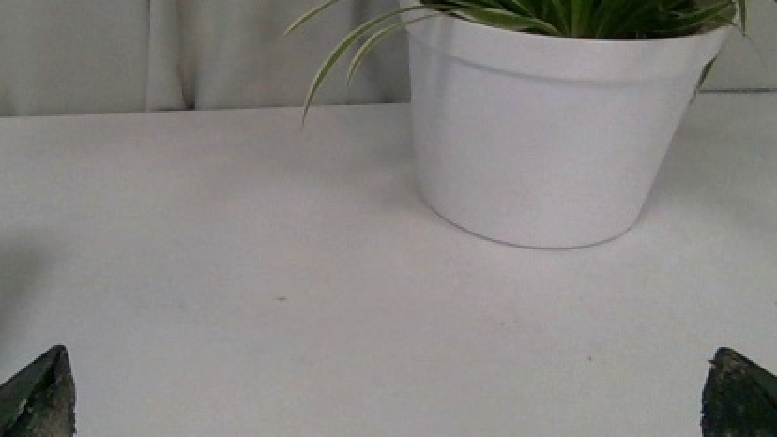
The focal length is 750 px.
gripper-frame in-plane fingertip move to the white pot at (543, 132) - Right by 0.11 meters, down by 0.10 meters
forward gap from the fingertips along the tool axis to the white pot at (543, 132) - 0.28 meters
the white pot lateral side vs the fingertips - Right
